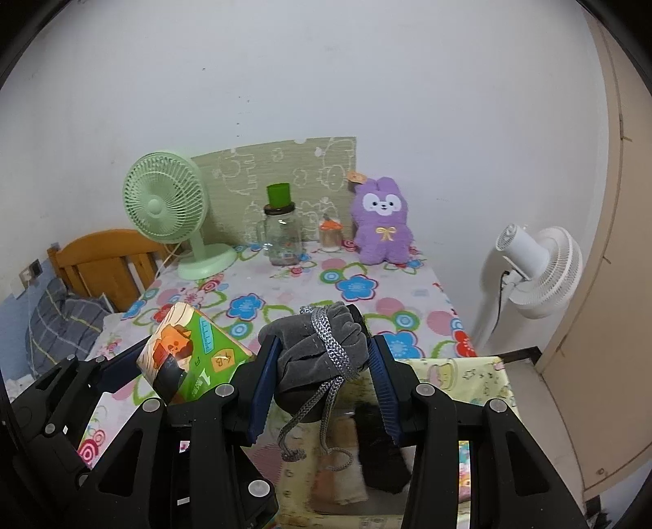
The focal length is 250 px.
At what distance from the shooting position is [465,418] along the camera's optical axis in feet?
0.212

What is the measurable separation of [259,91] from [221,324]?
55.9 cm

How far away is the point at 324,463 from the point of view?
20.1 centimetres

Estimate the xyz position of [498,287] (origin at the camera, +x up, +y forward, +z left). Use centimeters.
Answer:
(-2.9, 76.5, -64.2)

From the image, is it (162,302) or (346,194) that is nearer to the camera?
(162,302)

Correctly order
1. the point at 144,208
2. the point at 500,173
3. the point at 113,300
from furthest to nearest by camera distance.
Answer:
the point at 113,300 > the point at 500,173 > the point at 144,208

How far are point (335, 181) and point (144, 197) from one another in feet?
1.522

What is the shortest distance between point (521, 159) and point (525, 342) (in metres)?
0.912

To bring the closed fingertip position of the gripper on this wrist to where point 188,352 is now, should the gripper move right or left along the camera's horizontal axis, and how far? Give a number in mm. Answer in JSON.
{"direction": "left", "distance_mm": 75}

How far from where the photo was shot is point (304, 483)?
15.2 cm

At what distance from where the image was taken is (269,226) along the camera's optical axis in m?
0.541

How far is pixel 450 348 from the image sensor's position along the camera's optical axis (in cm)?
34.2

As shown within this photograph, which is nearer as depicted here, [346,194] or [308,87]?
[308,87]

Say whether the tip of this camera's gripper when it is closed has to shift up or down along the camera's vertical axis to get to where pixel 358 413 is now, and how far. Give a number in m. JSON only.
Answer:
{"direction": "down", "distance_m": 0.107}

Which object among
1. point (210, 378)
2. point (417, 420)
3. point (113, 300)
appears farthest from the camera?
point (113, 300)

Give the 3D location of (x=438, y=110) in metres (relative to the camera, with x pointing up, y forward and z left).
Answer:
(0.434, 0.490, -0.296)

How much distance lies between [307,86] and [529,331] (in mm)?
1342

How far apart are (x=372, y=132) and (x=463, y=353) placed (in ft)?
1.754

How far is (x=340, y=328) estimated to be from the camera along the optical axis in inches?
4.36

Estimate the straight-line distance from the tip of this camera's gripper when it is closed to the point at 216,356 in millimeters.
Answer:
57

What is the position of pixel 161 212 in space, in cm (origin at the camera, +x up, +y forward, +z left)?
(13.8, 42.8, 33.5)

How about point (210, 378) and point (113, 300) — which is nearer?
point (210, 378)

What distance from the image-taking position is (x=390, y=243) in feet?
1.779

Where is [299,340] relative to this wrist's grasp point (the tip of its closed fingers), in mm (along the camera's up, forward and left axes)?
(8, -15, 12)

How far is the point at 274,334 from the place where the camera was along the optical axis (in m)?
0.118

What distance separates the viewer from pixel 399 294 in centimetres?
46.9

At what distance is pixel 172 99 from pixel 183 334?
2.382 feet
